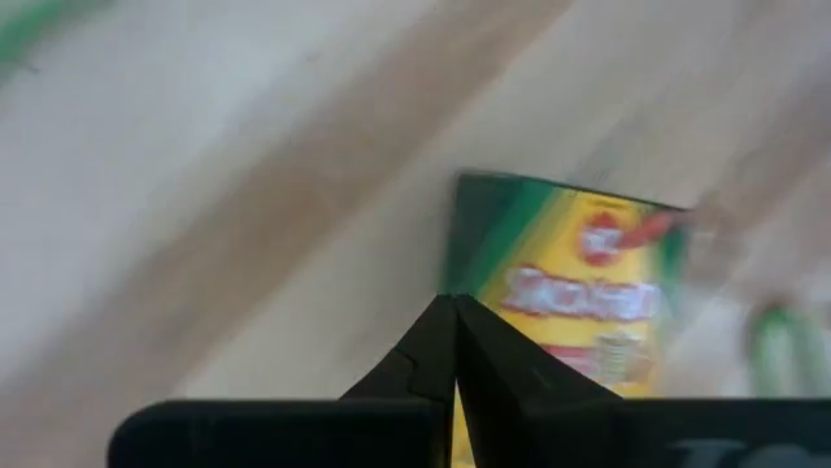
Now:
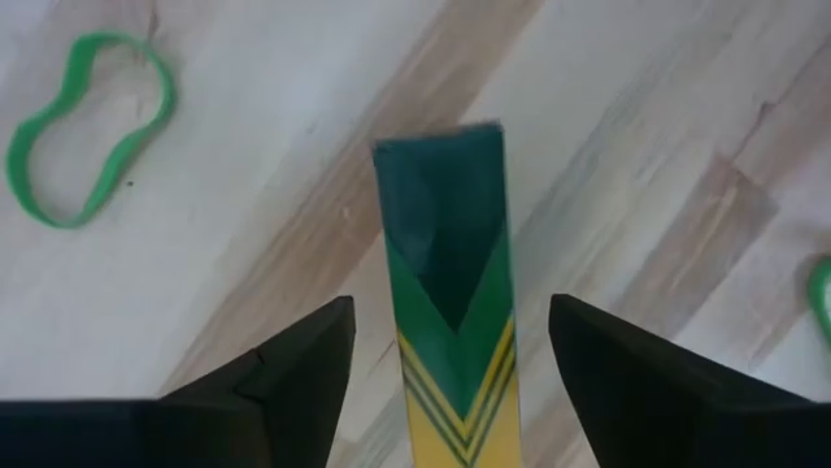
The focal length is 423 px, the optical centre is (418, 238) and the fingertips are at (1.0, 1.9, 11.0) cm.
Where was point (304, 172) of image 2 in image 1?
[296, 106]
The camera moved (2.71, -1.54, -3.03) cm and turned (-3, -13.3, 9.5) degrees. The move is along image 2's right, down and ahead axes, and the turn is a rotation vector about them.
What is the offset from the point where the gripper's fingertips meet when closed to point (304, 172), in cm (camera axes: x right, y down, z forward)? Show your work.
Same point in image 1: (296, 106)
Lens distortion: small
Corrected for the turn = (296, 106) rotated by (3, 13.3, -9.5) degrees = (375, 101)
Disparity in x = 375 − 304 = 71 px
Pixels from centre = 375 − 418 = -43 px
Depth = (focal length × move right − pixels from centre × move ahead) / disparity = (423 × 2.71 − (-43) × (-3.03)) / 71 = (1146.33 − 130.29) / 71 = 1016.04 / 71 = 14.3 cm
Right of the camera = (x − centre x) × depth / focal length = (304 − 418) × 14.3 / 423 = -3.9 cm
Down from the camera = (y − centre y) × depth / focal length = (172 − 238) × 14.3 / 423 = -2.2 cm
Offset = (right, down, depth) − fingertips = (-3.9, -2.2, 14.3) − (1.0, 1.9, 11.0) = (-4.9, -4.1, 3.3) cm
Between the fingers? no
